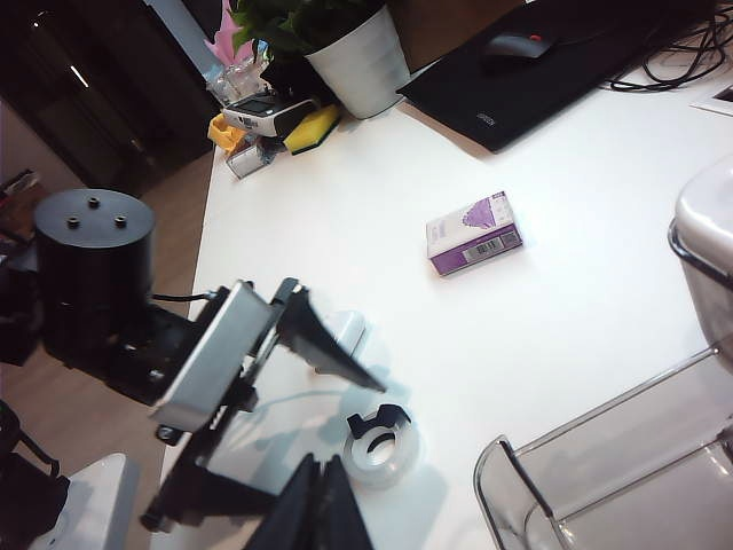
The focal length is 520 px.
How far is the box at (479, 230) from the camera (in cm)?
40.8
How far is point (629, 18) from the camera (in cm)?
57.0
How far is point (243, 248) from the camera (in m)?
0.72
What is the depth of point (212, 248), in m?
0.79
